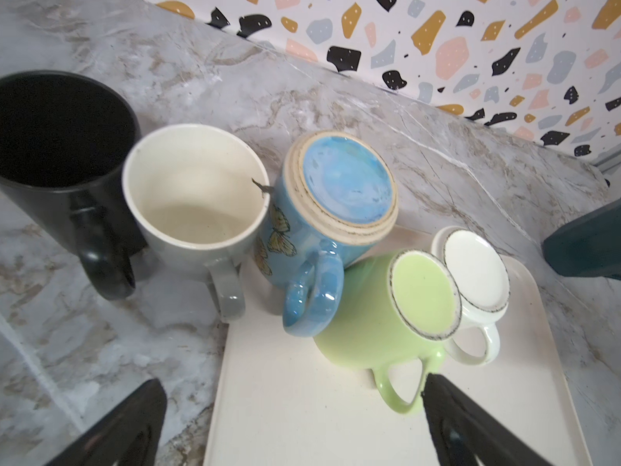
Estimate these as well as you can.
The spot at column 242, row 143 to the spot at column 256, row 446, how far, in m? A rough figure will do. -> 0.20
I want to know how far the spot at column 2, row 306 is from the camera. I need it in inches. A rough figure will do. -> 7
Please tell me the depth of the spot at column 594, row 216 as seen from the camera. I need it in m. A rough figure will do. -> 0.37
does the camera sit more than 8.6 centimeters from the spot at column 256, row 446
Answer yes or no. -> Yes.
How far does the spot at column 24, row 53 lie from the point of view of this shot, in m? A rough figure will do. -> 0.25
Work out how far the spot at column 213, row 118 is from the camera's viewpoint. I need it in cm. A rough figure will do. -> 30
